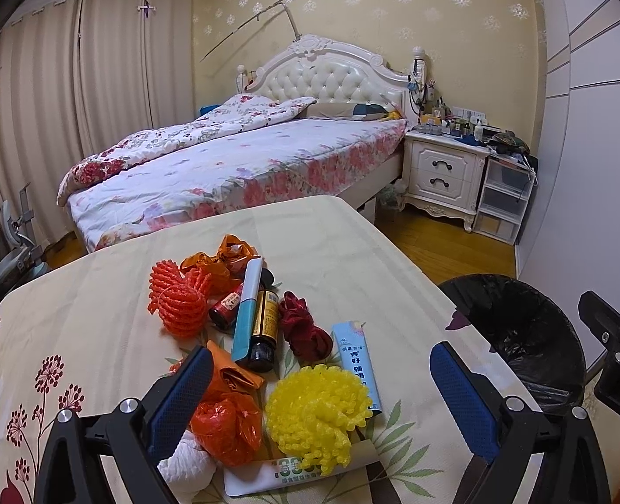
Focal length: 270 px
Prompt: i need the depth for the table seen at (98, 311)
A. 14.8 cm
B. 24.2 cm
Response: B

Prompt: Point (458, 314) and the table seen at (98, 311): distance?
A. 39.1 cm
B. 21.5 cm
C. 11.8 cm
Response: A

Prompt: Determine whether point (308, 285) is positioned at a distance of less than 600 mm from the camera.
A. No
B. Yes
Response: B

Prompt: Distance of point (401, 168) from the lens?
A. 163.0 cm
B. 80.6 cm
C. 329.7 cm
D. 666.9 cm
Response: A

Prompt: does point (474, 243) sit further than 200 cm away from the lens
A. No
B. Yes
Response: A

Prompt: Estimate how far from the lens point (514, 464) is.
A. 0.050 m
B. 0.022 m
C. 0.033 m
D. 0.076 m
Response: C

